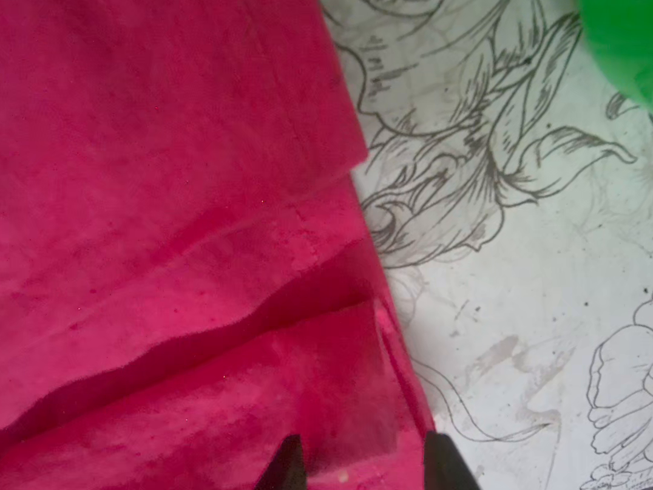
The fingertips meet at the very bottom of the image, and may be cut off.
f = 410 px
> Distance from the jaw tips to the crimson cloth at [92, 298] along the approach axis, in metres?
about 0.017 m
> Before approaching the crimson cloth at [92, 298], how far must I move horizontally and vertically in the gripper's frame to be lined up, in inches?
left by 2.6 in and up by 1.2 in
